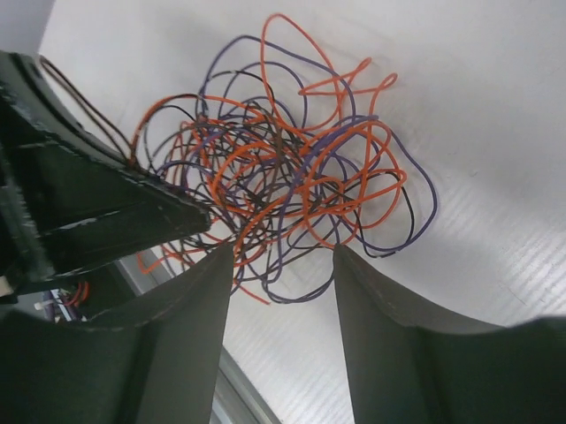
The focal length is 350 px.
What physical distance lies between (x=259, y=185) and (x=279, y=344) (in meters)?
0.116

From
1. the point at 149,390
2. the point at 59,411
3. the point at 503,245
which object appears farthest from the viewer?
the point at 503,245

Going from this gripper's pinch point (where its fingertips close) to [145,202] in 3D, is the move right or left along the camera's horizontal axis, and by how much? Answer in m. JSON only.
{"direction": "left", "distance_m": 0.070}

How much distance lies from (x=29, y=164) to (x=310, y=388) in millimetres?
210

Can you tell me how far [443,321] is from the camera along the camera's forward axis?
0.073 meters

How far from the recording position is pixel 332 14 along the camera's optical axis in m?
0.228

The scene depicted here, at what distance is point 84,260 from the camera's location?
15.9cm

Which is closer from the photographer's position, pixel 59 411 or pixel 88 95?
pixel 59 411

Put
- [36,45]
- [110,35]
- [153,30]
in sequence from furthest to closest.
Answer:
[36,45]
[110,35]
[153,30]

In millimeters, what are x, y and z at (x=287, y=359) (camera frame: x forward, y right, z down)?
(244, 1, 105)

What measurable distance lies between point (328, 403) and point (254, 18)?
28.1cm

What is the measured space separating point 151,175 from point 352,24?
157 millimetres

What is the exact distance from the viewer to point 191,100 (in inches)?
11.49

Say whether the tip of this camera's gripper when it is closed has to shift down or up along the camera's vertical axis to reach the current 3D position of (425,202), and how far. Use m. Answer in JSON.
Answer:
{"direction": "up", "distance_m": 0.023}

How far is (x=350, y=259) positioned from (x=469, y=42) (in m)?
0.146

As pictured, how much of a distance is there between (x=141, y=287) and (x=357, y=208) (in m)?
0.225

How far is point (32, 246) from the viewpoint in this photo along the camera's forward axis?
0.477 ft

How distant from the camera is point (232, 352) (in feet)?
0.886

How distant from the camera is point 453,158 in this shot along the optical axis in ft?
0.622

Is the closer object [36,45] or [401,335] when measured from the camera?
[401,335]

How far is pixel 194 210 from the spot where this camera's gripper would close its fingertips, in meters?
0.063

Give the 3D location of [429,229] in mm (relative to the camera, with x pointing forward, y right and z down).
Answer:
(196, 81, 10)

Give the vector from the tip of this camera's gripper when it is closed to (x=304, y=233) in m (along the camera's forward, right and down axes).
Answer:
(0.085, 0.014, -0.003)

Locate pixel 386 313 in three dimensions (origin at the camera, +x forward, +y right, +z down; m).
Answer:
(0.079, 0.023, 0.023)

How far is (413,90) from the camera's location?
0.201 metres

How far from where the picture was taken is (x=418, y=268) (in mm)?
199

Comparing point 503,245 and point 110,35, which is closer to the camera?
point 503,245
